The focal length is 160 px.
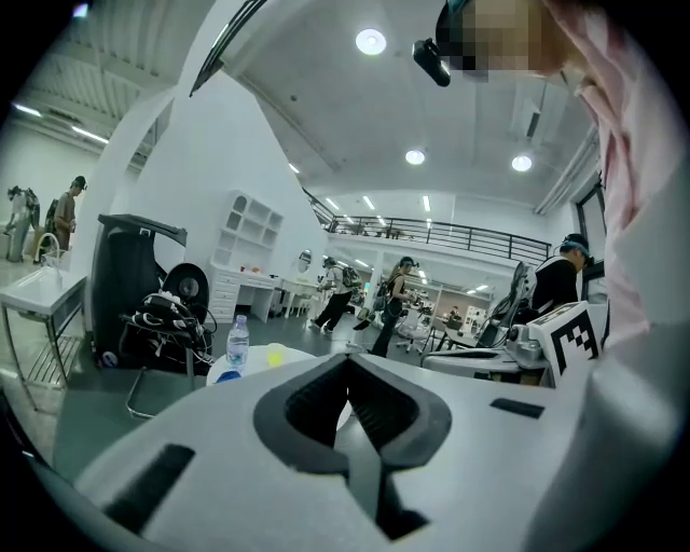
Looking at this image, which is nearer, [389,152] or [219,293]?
[219,293]

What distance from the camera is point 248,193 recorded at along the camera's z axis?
7.355 ft

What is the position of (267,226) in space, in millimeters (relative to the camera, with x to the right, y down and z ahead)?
(-1311, -818, 2582)

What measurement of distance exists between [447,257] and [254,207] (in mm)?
4748

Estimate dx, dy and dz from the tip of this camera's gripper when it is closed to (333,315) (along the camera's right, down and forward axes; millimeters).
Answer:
(-209, 730, 2925)

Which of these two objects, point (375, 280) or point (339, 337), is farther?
point (375, 280)

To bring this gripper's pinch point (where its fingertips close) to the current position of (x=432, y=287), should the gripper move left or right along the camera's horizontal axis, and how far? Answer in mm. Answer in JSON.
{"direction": "right", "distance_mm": 2812}

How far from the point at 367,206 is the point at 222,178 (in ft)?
17.99

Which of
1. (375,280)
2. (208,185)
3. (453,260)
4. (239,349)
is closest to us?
(239,349)

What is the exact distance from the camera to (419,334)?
10.323ft

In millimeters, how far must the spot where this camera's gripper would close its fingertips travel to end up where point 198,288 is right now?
1241

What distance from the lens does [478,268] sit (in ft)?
12.13

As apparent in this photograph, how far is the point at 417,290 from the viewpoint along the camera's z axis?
16.409 feet

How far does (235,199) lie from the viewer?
2.00 m

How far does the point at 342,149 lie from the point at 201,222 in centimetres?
519.4

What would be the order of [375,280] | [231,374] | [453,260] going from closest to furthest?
[231,374], [453,260], [375,280]

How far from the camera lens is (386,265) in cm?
555.3

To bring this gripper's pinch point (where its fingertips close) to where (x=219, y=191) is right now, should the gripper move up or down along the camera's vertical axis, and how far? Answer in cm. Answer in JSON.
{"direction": "up", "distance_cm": 126.6}

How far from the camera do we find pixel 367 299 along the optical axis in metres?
5.17

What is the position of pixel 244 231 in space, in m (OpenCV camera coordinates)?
(-1.585, -0.686, 2.293)

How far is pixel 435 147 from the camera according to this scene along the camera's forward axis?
3740 millimetres

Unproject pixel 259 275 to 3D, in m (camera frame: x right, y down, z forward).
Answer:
(-1.357, 0.017, 2.422)

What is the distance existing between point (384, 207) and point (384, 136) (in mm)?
2683

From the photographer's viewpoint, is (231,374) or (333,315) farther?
(333,315)

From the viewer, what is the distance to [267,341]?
76.89 inches

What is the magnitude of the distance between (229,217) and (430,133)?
539.6 cm

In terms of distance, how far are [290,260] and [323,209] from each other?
12.187 feet
